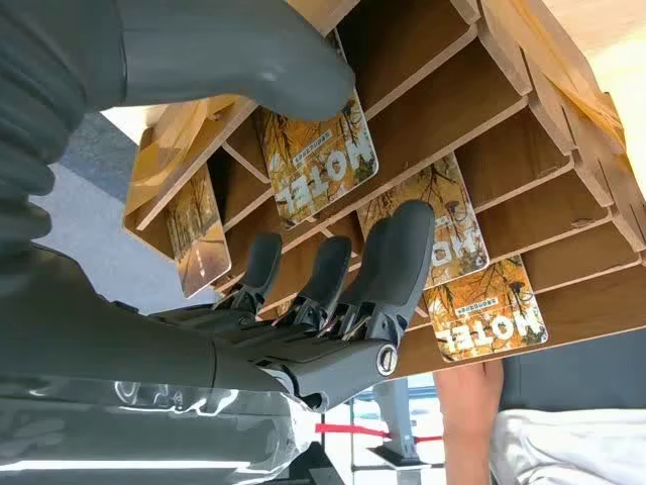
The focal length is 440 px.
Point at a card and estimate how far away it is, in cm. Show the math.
Pixel: (483, 307)
Edges: (435, 331), (535, 297)
Span in pixels = sqrt((535 - 435)**2 + (331 - 297)**2) = 106 px
Actual span ~ 5.3 cm
Distance = focal length * actual span / span in pixels = 440 * 5.3 / 106 = 22.0 cm
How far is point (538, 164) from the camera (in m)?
0.147
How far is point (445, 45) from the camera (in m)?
0.123
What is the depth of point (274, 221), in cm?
21.1
